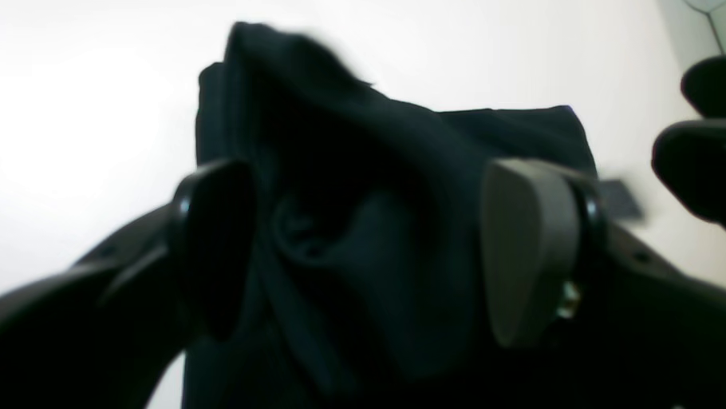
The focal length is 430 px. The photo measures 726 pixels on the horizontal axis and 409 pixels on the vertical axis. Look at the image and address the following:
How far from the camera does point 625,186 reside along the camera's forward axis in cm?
35.6

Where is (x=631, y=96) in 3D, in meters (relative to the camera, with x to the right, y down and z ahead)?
(0.253, -0.102, 0.404)

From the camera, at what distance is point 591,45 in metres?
0.400

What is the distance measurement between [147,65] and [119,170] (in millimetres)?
55

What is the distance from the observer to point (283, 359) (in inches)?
6.53

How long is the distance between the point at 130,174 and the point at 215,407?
105 mm

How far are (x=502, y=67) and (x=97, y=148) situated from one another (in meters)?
0.272

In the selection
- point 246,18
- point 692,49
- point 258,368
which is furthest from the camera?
point 692,49

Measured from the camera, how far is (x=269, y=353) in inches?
6.49

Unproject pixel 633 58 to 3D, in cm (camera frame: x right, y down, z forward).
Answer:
(27.1, -14.5, 42.9)

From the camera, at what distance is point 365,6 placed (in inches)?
11.15

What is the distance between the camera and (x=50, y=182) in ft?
0.581

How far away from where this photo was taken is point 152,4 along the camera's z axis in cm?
21.9

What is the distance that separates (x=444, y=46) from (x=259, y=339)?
23.6cm

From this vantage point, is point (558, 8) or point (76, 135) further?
point (558, 8)

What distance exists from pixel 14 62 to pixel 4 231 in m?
0.073

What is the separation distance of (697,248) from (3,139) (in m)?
0.492

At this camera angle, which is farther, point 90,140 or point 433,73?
point 433,73

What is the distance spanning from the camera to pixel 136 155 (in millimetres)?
194

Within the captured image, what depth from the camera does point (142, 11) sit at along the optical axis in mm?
216

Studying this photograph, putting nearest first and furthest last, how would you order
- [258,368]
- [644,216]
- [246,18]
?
[258,368] < [246,18] < [644,216]

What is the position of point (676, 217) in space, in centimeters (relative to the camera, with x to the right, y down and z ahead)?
(27.9, 1.2, 37.7)

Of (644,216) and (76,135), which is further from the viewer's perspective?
(644,216)
